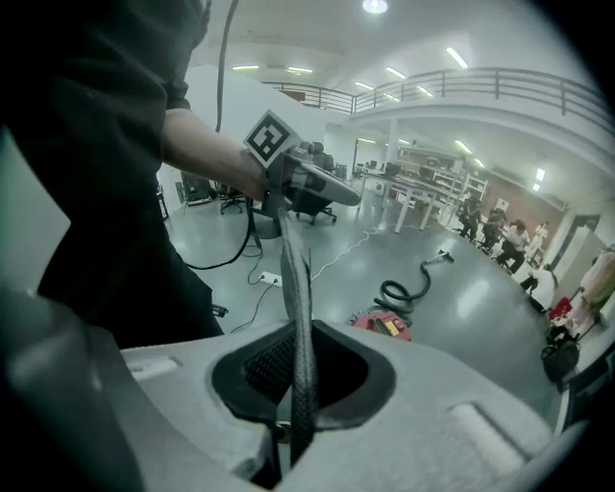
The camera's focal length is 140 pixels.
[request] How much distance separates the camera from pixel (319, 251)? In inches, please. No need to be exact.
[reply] About 63 inches.
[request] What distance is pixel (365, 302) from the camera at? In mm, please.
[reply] About 1054 millimetres.
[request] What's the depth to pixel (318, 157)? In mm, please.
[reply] About 2155 millimetres.
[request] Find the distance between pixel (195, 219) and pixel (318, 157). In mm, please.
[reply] About 2488 millimetres.
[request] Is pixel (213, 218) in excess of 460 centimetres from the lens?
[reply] Nope.
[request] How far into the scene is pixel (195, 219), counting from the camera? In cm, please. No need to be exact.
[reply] About 228 centimetres.
